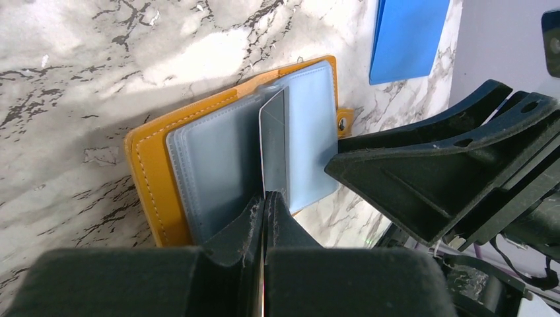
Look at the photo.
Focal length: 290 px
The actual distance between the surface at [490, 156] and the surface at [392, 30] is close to 15.2 centimeters.
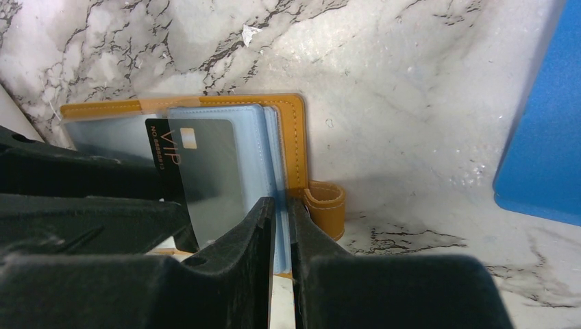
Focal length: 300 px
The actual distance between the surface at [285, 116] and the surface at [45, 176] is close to 12.5 centimeters.
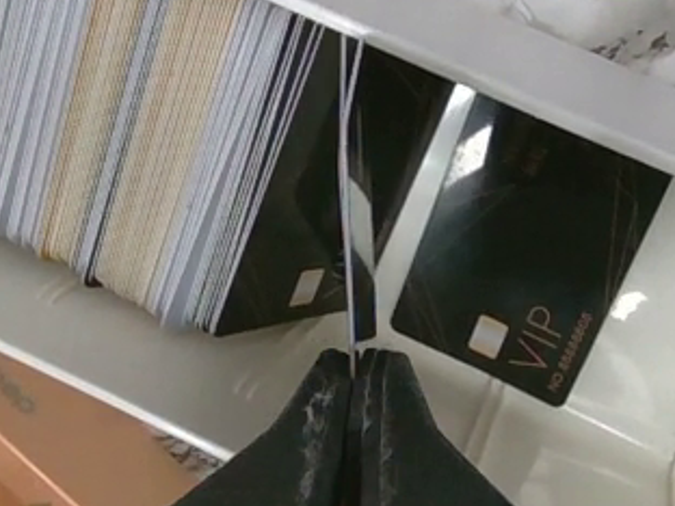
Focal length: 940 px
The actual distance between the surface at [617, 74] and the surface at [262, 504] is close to 15.7 centimeters.
